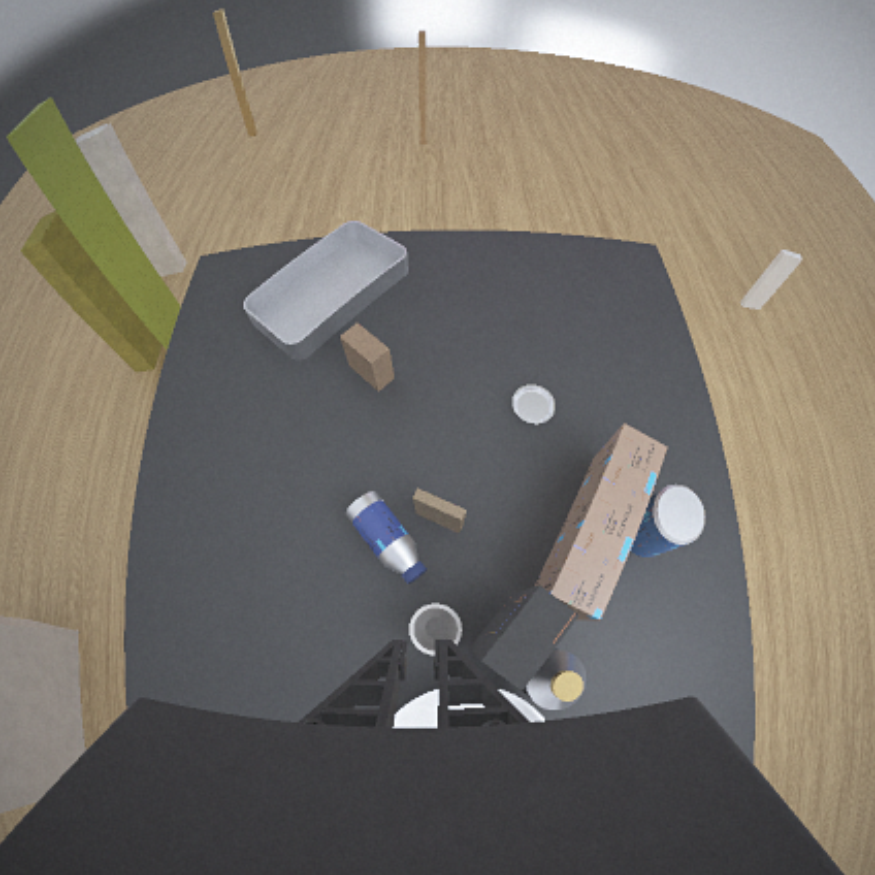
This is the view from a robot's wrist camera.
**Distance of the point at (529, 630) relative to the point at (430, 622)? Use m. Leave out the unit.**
0.194

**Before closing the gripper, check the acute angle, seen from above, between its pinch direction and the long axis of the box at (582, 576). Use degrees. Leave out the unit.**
60

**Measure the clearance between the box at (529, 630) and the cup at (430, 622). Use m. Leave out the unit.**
0.020

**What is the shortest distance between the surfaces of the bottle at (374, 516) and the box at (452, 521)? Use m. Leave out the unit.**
0.026

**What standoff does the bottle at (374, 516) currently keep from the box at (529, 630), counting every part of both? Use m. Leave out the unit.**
0.102

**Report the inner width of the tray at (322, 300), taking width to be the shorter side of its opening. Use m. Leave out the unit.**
0.145

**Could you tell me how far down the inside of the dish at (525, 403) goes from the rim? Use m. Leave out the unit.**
0.007

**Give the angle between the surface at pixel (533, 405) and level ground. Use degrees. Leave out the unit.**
0

